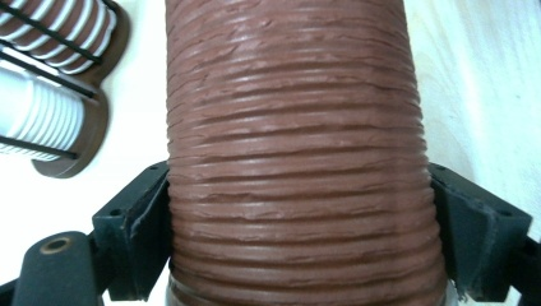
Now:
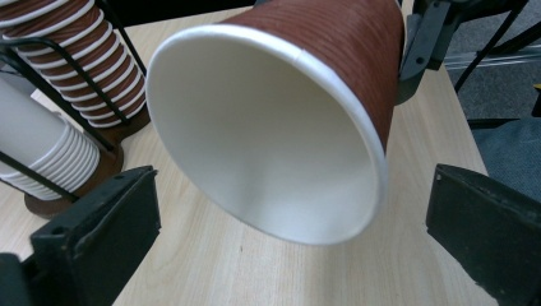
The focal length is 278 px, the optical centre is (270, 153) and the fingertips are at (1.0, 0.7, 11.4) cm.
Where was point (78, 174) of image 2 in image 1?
[66, 130]
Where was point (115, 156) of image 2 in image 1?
[98, 102]
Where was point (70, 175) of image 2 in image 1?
[58, 134]
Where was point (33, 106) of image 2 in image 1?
out of view
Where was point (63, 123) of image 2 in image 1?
[24, 79]
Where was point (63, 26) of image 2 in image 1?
out of view
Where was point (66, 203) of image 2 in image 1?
[67, 160]
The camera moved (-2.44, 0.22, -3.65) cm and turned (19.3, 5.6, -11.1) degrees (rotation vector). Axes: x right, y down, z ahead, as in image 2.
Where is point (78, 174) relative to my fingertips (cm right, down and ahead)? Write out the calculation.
Match in image 1: (66, 130)
Lens distortion: small
Corrected for the turn = (66, 130) rotated by (-19.3, -5.6, 11.1) degrees = (20, 181)
Shift in x = 20 - 78 = -58 px
Pixels from centre = 20 - 270 = -250 px
Depth = (focal length * move right - pixels from centre * move ahead) / shift = (278 * (-2.44) - (-250) * (-3.65)) / (-58) = (-678.32 - 912.5) / (-58) = -1590.82 / (-58) = 27.4 cm
Right of the camera ≈ -19.1 cm
Down from the camera ≈ 2.1 cm
Offset = (right, down, depth) - fingertips = (-19.1, 2.1, 27.4) - (1.0, 0.7, 11.4) = (-20.1, 1.4, 16.0) cm
Between the fingers? no
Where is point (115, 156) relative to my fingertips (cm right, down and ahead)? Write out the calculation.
Match in image 1: (98, 102)
Lens distortion: small
Corrected for the turn = (98, 102) rotated by (-19.3, -5.6, 11.1) degrees = (68, 159)
Shift in x = 68 - 115 = -47 px
Pixels from centre = 68 - 270 = -202 px
Depth = (focal length * move right - pixels from centre * move ahead) / shift = (278 * (-2.44) - (-202) * (-3.65)) / (-47) = (-678.32 - 737.3) / (-47) = -1415.62 / (-47) = 30.1 cm
Right of the camera ≈ -16.9 cm
Down from the camera ≈ 0.3 cm
Offset = (right, down, depth) - fingertips = (-16.9, 0.3, 30.1) - (1.0, 0.7, 11.4) = (-17.9, -0.4, 18.7) cm
Between the fingers? no
